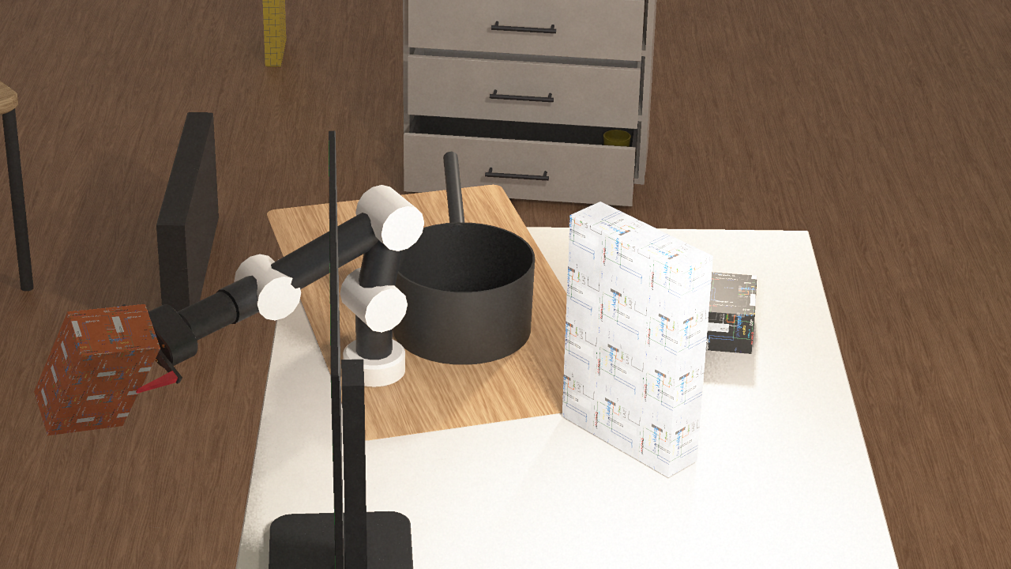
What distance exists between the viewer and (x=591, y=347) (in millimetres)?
2746

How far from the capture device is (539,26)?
4938 millimetres

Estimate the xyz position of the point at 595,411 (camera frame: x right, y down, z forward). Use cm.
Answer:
(11.7, 16.4, 278.5)

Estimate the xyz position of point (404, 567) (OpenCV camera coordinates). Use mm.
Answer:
(-120, 333, 2541)

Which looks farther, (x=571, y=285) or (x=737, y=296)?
(x=737, y=296)

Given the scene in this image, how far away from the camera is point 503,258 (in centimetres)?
306.2

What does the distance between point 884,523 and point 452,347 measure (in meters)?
0.642

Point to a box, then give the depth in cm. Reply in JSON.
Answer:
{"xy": [636, 337], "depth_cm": 267.7}

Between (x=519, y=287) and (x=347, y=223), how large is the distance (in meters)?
0.264

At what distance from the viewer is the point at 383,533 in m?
2.598

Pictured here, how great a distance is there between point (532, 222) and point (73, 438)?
4.232 ft

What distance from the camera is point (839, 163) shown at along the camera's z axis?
17.402 feet

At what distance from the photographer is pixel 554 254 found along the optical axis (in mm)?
3221

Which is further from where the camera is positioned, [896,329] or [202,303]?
[896,329]

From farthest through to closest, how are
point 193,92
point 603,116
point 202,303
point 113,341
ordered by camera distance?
point 193,92 > point 603,116 > point 202,303 > point 113,341

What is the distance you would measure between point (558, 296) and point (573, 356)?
339 mm

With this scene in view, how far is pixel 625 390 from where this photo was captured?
2727 millimetres

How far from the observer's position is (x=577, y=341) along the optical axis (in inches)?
108.80
